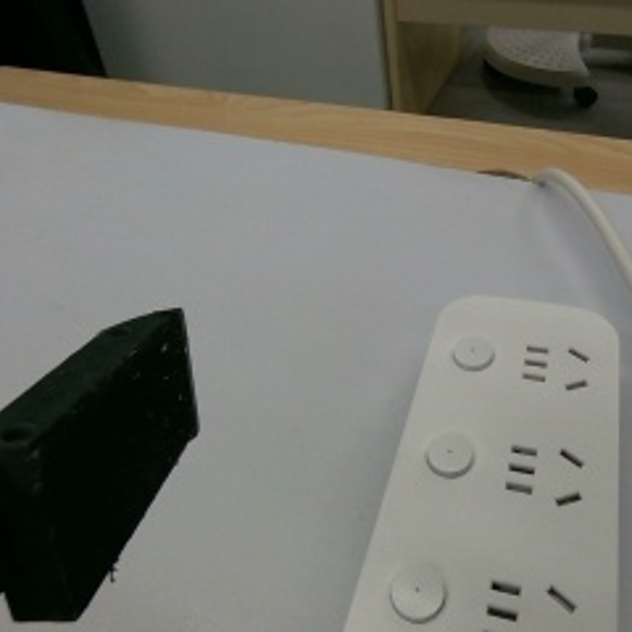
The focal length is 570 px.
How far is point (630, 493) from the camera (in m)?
0.198
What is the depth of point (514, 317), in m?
0.217
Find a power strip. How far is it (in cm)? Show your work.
Pixel: (493, 546)
Edge pixels: (396, 464), (617, 464)
Span in pixels = 617 - 396 = 221 px
Real span ~ 6.7 cm
Distance = focal length * real span / span in pixels = 570 * 6.7 / 221 = 17.3 cm
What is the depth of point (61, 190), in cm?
36.5
